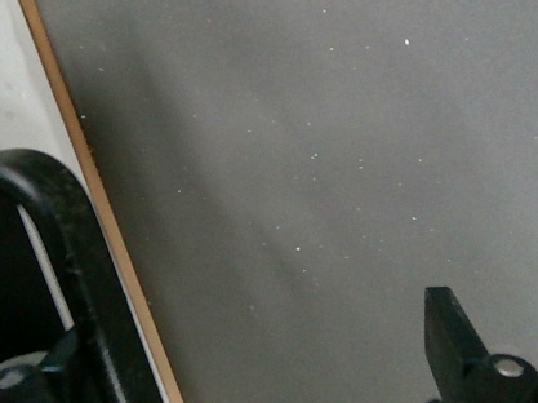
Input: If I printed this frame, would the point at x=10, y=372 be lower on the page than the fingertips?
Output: Yes.
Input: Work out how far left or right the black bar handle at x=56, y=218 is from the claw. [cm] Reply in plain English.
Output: Seen from the wrist camera, the black bar handle at x=56, y=218 is offset from the fingertips by 4.7cm to the left.
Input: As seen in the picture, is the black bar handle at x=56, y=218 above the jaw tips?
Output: Yes.
